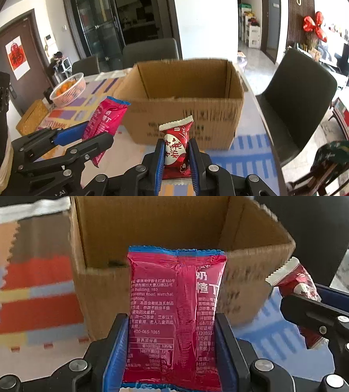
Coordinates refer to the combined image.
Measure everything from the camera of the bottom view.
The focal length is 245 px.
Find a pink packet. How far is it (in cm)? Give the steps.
Position in the image: (175, 318)
Endpoints: (129, 319), (213, 322)
Size in the image = √((213 - 129)² + (322 - 319)²) = 84 px
Real size ≈ 4.1 cm
Distance from the camera = focal length · real size / size in the image = 245 · 4.1 / 84 = 12.0 cm
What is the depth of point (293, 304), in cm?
13.7
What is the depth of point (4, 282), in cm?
35.2
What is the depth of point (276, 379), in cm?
6.9
